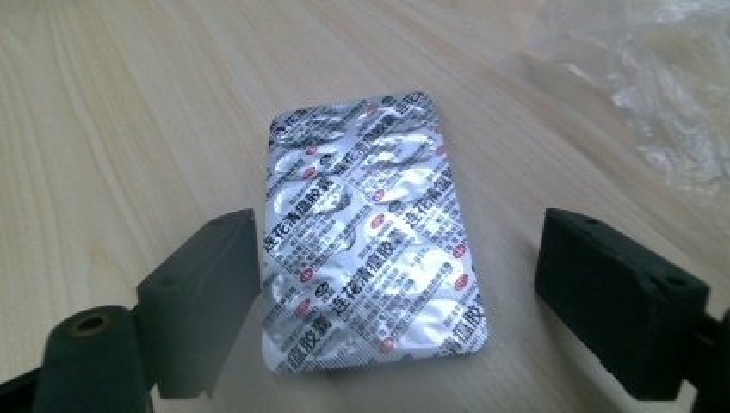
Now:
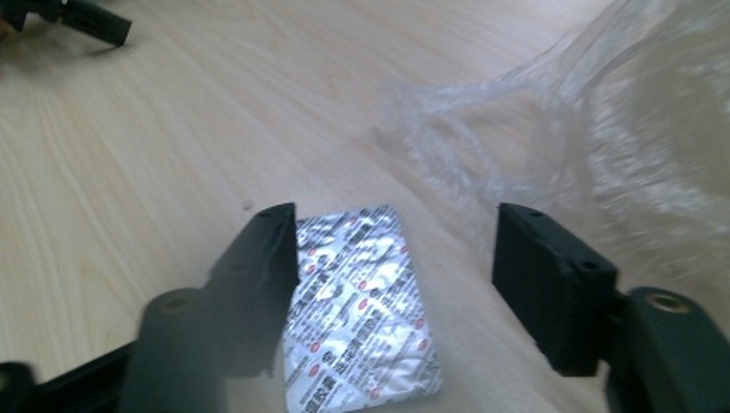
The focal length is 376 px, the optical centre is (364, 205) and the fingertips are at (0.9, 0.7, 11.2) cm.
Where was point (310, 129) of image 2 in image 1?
[418, 53]
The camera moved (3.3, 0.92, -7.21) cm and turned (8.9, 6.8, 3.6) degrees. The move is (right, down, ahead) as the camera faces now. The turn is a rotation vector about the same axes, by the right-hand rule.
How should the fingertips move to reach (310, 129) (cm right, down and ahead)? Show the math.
Same point in image 1: (418, 53)
Lens distortion: small
Corrected for the turn = (418, 53) rotated by (-8.9, -6.8, -3.6) degrees = (364, 117)
Parallax in x = 364 − 310 = 54 px
Pixels from centre = 364 − 364 = 0 px
Depth = (focal length × move right − pixels from centre × move ahead) ÷ parallax = (376 × 3.3 − 0 × (-7.21)) ÷ 54 = (1240.8 − 0) ÷ 54 = 1240.8 ÷ 54 = 23.0 cm
Right of the camera = (x − centre x) × depth ÷ focal length = (310 − 364) × 23.0 ÷ 376 = -3.3 cm
Down from the camera = (y − centre y) × depth ÷ focal length = (129 − 205) × 23.0 ÷ 376 = -4.6 cm
From the fingertips = (right, down, depth) − fingertips = (-3.3, -4.6, 23.0) − (0.9, 0.7, 11.2) = (-4.2, -5.3, 11.8) cm
Is that point where the fingertips would close? no
